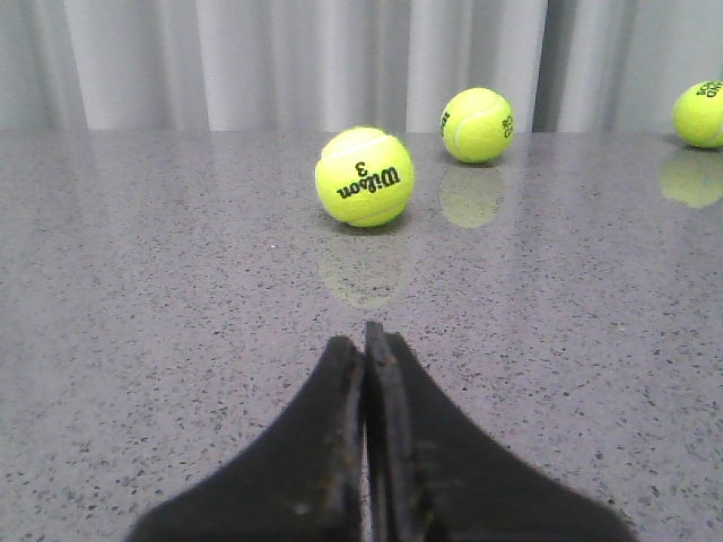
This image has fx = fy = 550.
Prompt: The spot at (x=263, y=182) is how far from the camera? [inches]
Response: 20.0

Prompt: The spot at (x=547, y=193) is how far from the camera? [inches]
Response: 18.1

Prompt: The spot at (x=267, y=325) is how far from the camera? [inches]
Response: 11.3

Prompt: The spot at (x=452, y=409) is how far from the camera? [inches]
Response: 3.3

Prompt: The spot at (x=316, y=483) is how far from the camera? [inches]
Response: 2.5

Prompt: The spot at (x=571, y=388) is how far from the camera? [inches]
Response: 9.3

